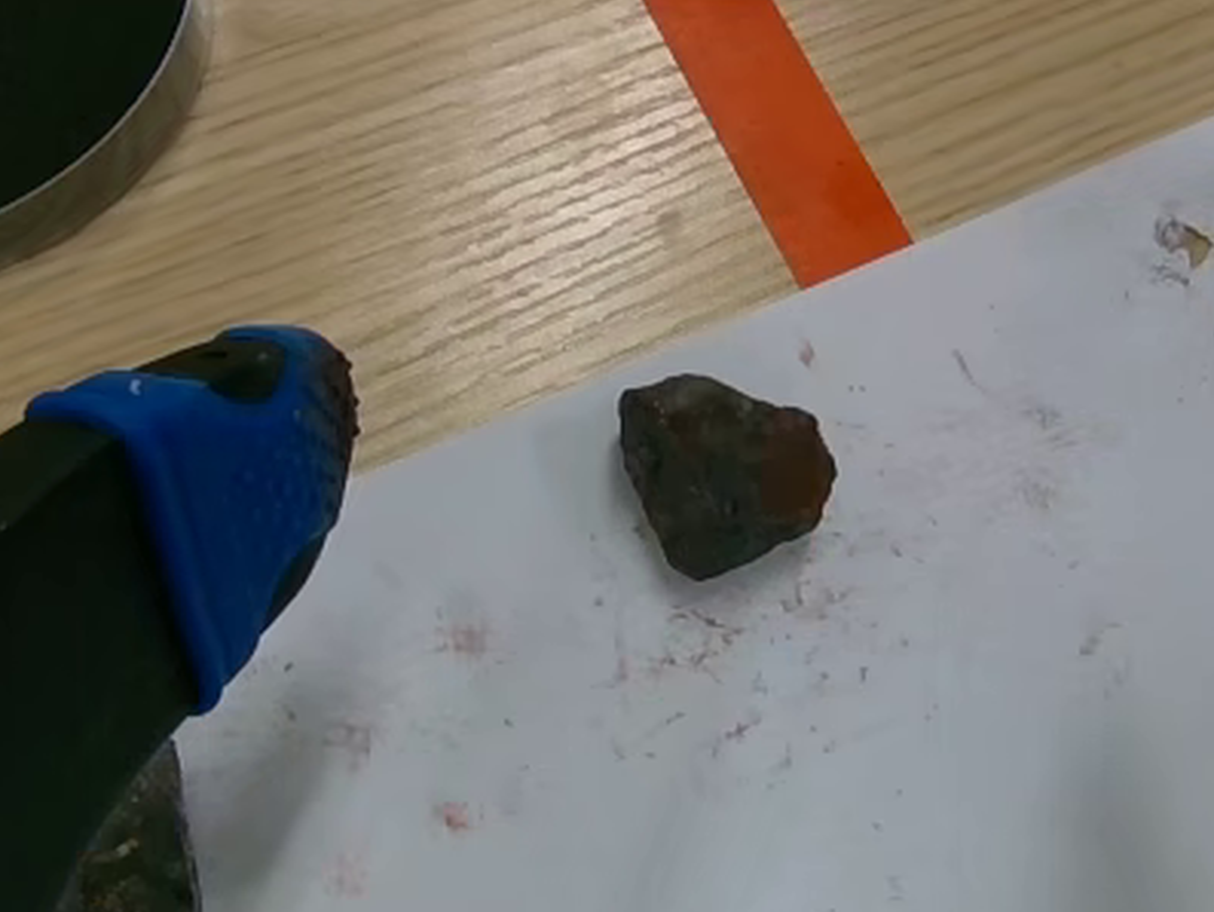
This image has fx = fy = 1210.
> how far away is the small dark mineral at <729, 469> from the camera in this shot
149 mm.
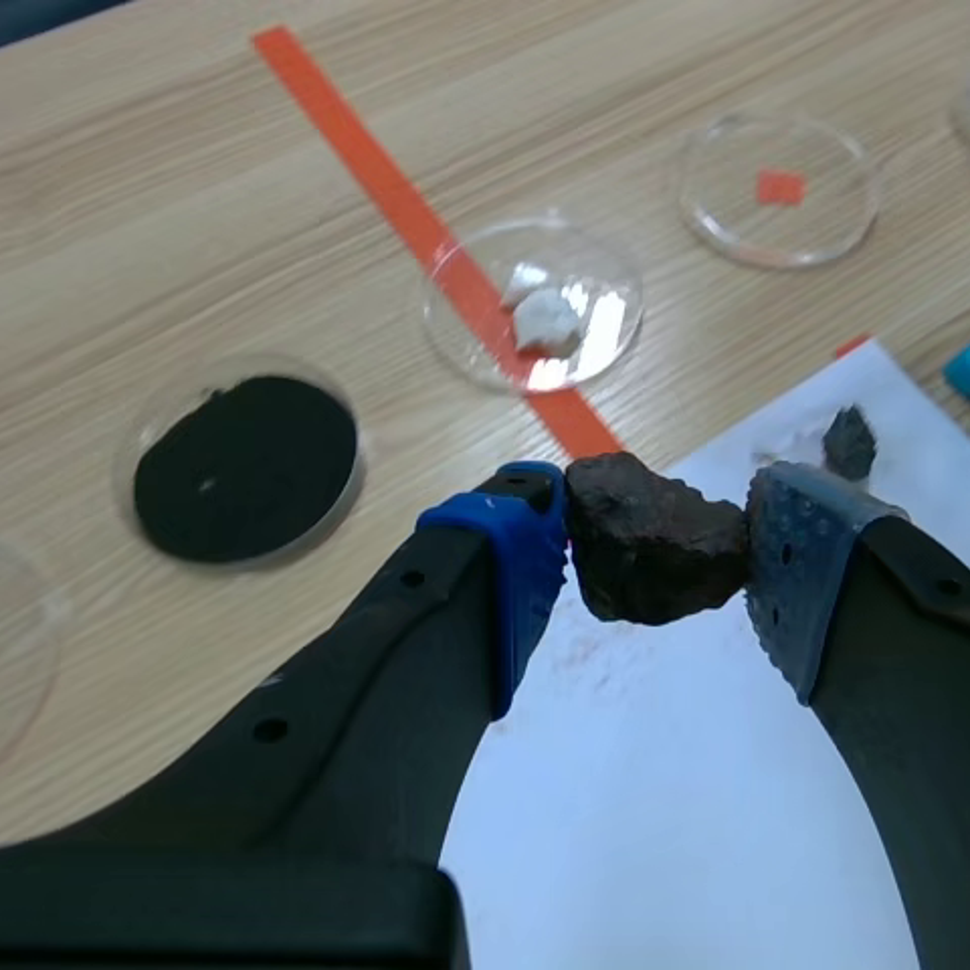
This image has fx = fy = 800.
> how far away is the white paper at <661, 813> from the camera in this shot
246 mm.
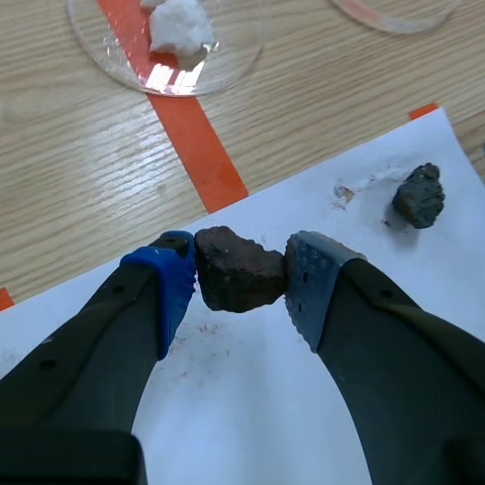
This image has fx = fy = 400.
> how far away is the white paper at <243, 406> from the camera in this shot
149 mm.
